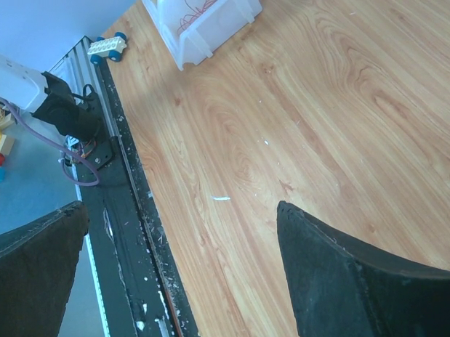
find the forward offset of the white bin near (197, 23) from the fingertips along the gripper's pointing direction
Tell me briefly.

Still 41.4 centimeters.

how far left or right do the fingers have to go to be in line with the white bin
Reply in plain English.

1.4 centimeters to the right to line up with the white bin.

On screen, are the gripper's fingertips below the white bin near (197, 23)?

Yes.

